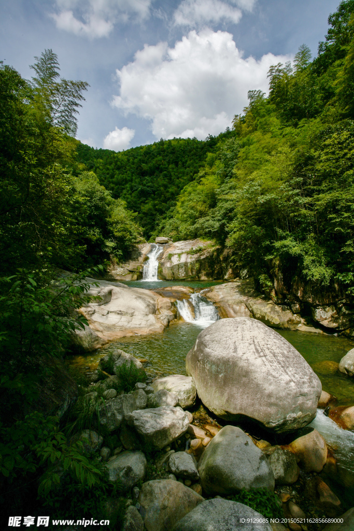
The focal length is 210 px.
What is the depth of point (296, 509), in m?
2.66
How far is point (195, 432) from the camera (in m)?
3.69
